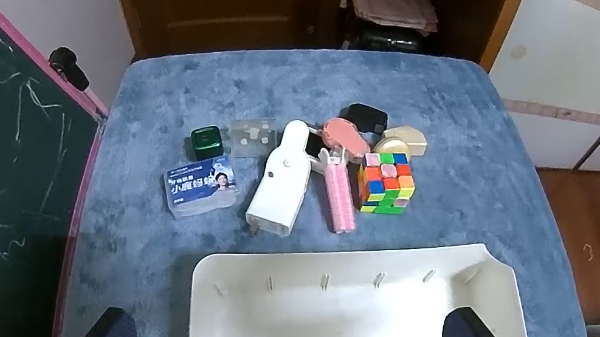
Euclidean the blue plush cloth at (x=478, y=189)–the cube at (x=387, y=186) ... 16.4 centimeters
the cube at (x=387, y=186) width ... 6.5 centimeters
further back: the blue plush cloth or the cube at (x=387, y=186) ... the blue plush cloth
